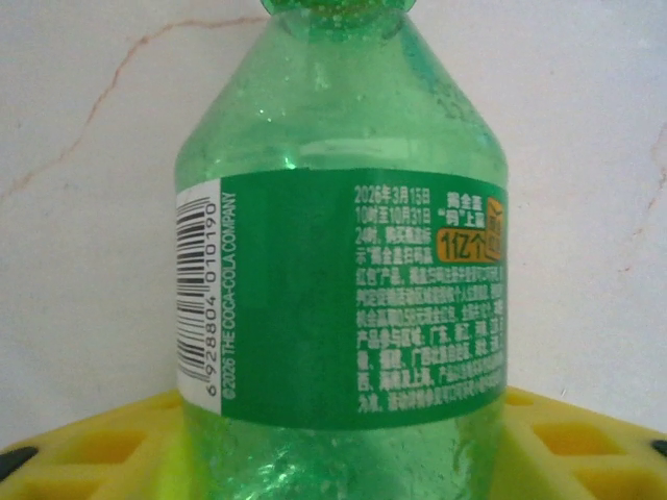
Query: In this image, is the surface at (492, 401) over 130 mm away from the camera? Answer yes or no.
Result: no
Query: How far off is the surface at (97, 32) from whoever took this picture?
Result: 110 mm
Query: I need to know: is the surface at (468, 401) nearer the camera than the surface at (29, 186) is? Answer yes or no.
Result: yes
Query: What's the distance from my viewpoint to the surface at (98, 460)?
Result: 69 mm
